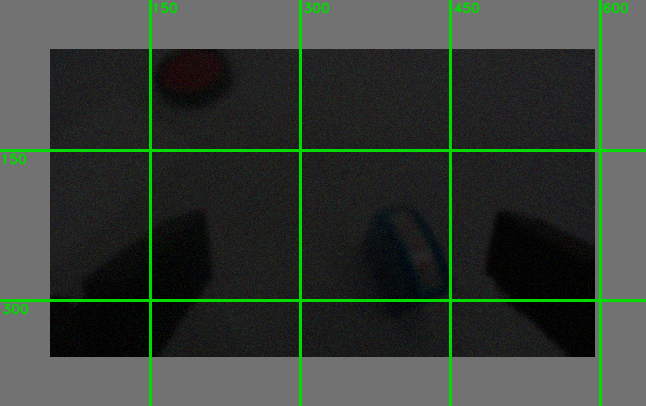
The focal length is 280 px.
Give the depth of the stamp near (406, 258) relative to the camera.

around 12.6 cm

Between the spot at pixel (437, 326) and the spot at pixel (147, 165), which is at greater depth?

the spot at pixel (147, 165)

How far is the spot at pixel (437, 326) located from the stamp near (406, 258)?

around 7.0 cm

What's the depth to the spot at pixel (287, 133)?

around 23.4 cm

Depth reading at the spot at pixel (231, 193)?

around 21.0 cm

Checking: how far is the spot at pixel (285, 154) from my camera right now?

around 22.4 cm

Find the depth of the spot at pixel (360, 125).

around 23.5 cm

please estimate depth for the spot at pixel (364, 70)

around 26.4 cm

